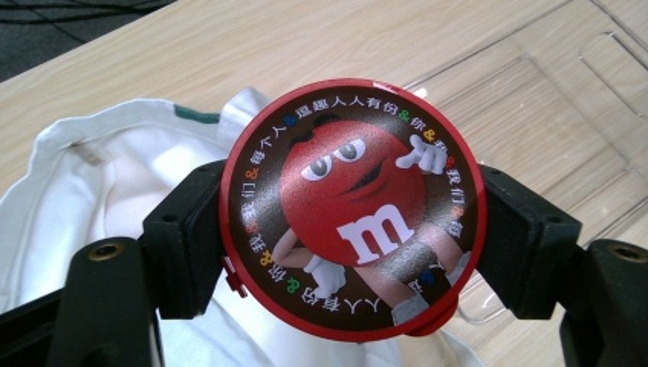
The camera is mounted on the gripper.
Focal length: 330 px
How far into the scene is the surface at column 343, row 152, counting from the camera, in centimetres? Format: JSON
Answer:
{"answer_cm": 7.1}
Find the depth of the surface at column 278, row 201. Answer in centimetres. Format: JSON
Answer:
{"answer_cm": 6.9}
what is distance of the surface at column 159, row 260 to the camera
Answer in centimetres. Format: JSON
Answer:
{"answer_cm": 6.7}
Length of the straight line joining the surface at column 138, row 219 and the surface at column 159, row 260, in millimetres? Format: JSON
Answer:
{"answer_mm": 221}
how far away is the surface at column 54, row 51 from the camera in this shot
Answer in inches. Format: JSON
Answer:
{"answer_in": 42.8}
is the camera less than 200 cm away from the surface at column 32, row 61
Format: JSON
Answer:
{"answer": true}
